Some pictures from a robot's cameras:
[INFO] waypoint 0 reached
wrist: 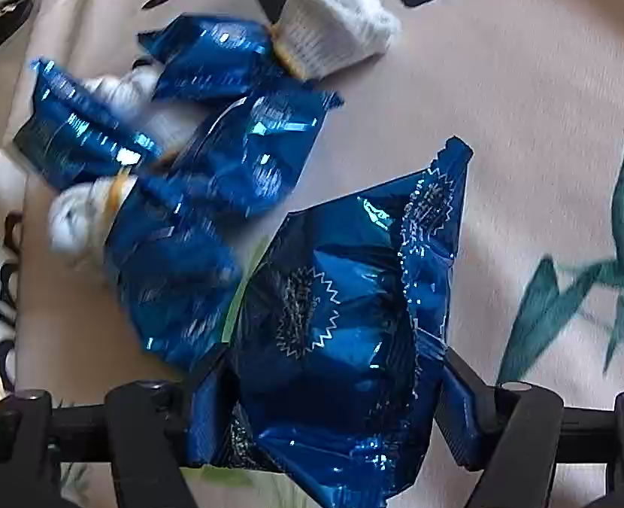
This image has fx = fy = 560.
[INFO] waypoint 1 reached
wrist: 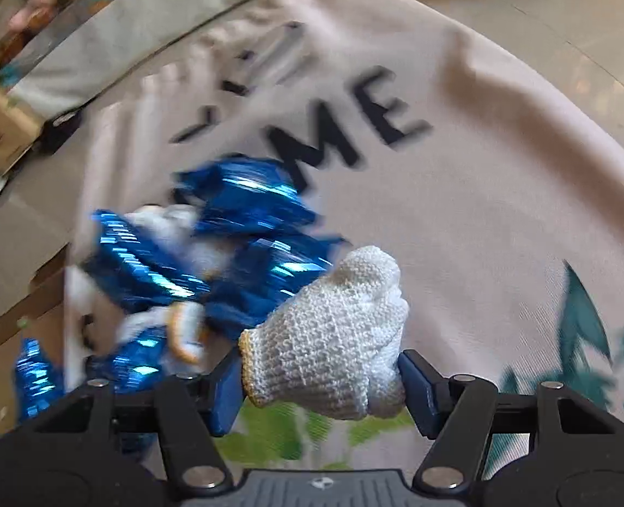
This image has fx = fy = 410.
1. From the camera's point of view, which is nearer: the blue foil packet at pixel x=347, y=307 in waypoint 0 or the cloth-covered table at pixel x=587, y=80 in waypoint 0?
the blue foil packet
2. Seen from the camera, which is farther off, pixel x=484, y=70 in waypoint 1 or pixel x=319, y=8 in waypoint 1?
pixel x=319, y=8 in waypoint 1
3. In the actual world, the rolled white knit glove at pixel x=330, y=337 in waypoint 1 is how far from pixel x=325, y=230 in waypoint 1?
approximately 190 mm
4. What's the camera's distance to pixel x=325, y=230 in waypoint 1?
approximately 304 mm
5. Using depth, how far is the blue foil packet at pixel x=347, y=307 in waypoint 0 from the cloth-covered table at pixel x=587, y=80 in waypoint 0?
approximately 213 mm
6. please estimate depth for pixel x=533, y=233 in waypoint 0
approximately 227 mm
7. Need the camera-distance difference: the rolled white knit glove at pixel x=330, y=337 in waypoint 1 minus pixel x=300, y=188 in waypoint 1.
approximately -217 mm
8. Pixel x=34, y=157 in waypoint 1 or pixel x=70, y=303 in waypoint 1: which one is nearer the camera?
pixel x=70, y=303 in waypoint 1
